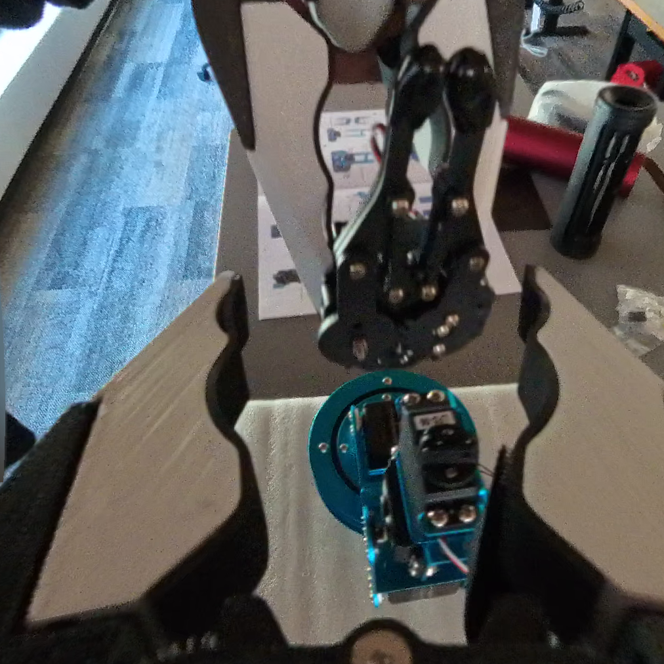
1. Tell me the distance from the viewpoint to the spot at column 339, row 582. Say it as you would aloud.
Three hundred eighty-six millimetres
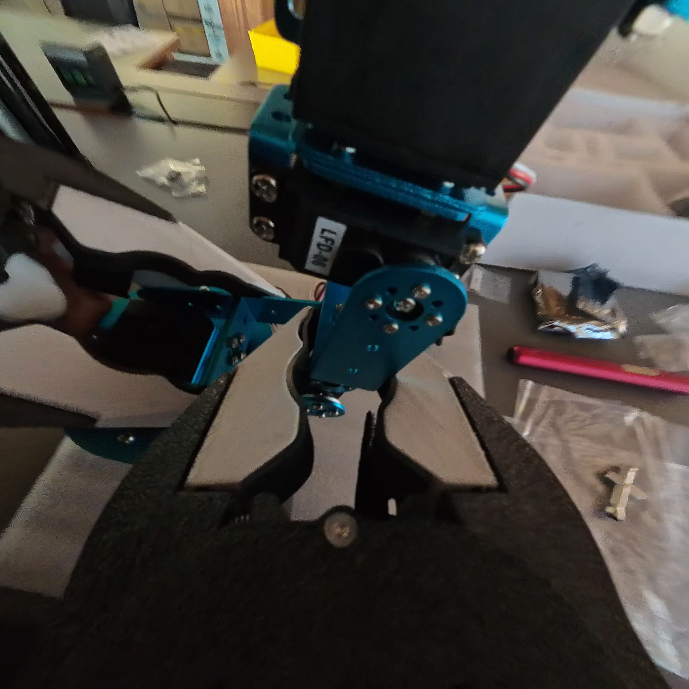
2. Tell me the distance from the viewpoint to the spot at column 232, row 456. Say it as you would aloud.
Sixty-eight millimetres
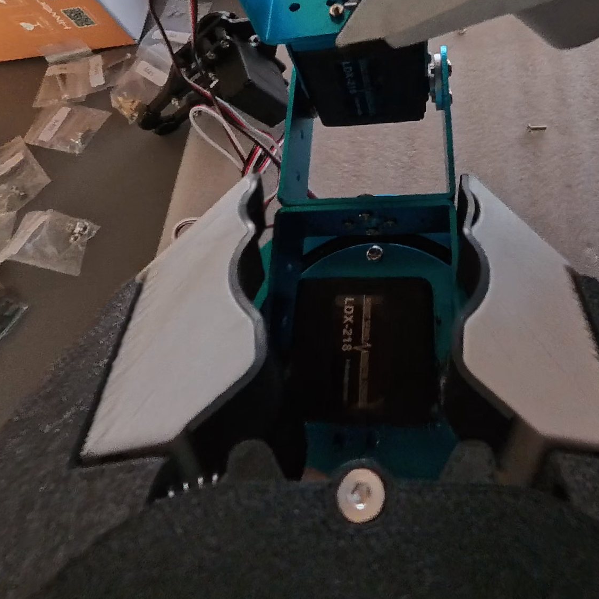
3. Tell me the distance from the viewpoint to the spot at column 229, row 239. Say it as you would aloud.
One hundred four millimetres
